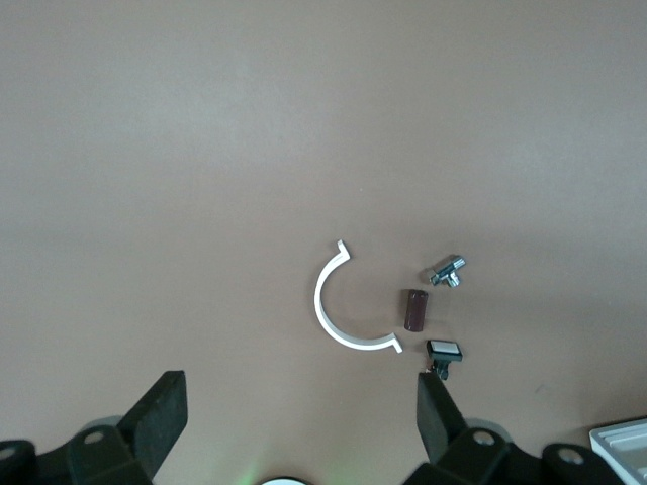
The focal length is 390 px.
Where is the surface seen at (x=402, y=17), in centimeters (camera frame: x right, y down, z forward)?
(10.5, -31.7, 53.8)

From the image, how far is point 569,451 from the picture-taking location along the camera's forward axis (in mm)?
95

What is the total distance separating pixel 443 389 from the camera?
0.13 metres

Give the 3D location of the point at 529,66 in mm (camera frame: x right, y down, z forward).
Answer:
(283, -253, 543)

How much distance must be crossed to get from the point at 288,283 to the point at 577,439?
0.55m

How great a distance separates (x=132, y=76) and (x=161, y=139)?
0.10m

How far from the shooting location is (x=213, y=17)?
1.802 ft

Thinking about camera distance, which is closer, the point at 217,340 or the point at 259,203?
the point at 259,203

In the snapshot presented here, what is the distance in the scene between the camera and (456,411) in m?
0.12

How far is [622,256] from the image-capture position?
592 mm

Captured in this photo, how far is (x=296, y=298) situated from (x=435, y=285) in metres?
0.22

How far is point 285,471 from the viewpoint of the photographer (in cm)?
69.4

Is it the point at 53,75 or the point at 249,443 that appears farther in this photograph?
the point at 249,443

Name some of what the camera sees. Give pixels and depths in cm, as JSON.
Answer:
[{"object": "white curved clip", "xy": [332, 329], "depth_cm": 61.7}, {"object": "brown block", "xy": [413, 310], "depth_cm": 59.9}, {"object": "metal fitting", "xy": [446, 272], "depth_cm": 59.1}]

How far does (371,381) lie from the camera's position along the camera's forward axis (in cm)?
65.1

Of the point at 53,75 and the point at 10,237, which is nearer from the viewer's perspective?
the point at 53,75

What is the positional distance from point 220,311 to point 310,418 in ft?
0.79

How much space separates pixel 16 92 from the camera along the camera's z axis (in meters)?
0.58
